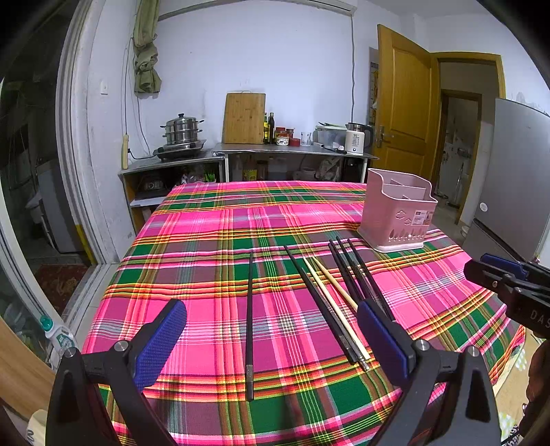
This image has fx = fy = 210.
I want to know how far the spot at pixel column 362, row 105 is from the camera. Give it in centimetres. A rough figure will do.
~156 centimetres.
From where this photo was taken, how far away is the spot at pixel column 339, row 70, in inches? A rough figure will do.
~53 inches.
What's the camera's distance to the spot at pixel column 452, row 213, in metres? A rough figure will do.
~2.56 metres.
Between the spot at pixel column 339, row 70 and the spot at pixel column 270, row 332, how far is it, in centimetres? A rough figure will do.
~206 centimetres.
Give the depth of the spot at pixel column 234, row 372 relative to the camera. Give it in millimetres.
~183 millimetres.
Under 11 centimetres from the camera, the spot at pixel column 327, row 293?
No.
